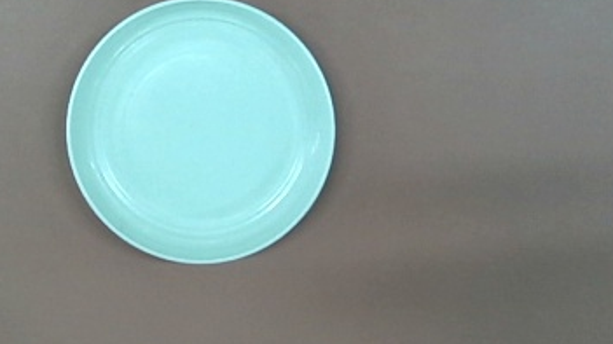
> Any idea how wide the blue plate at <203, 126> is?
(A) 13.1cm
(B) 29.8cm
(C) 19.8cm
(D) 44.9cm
C
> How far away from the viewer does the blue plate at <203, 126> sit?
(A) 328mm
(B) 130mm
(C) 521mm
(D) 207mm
C
